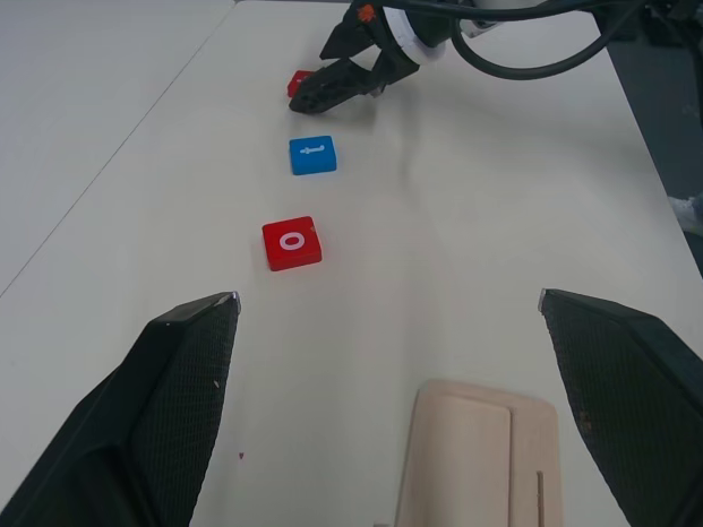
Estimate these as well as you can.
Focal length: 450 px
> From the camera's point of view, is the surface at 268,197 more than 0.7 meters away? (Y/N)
N
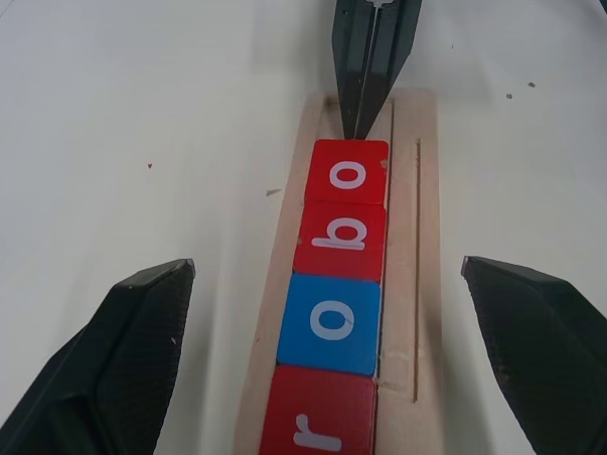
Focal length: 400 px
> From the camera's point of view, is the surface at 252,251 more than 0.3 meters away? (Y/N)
N
